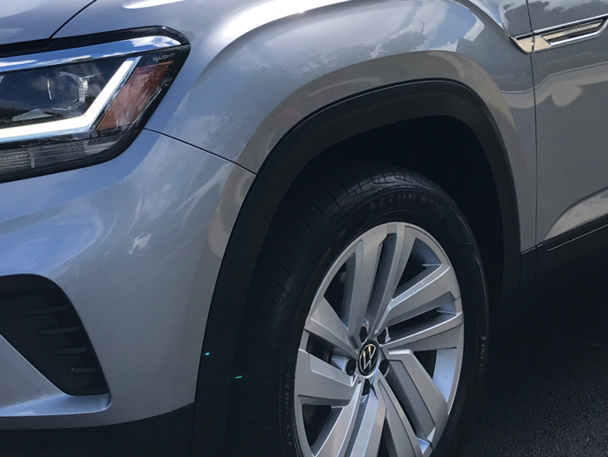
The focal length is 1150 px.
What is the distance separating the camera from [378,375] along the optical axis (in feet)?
8.26

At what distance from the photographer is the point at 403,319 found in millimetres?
2571

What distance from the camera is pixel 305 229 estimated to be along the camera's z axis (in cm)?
226

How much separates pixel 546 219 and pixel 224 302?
45.2 inches

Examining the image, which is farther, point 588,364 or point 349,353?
point 588,364

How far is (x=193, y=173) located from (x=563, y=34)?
127 centimetres

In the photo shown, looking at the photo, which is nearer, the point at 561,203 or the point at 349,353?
the point at 349,353

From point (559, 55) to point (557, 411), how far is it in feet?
3.72

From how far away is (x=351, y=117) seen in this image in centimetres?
232

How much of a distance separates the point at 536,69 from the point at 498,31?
0.54ft

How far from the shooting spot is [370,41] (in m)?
2.37

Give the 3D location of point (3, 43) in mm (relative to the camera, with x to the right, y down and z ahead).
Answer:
(-531, -326, 1994)

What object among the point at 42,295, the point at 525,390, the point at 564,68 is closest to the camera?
the point at 42,295

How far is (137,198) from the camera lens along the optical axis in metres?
1.96

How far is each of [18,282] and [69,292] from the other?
0.09 meters

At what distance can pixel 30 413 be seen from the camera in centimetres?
200

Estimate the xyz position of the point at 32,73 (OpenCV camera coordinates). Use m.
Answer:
(-0.48, -0.27, 1.98)

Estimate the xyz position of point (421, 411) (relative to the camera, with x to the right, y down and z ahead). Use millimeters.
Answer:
(265, 412, 2640)

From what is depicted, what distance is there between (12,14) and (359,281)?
2.93 feet

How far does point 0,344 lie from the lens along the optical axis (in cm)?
196

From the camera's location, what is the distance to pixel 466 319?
273 cm

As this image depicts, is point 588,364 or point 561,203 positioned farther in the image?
point 588,364

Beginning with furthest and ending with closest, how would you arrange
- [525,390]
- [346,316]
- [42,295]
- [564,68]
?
[525,390] > [564,68] > [346,316] > [42,295]
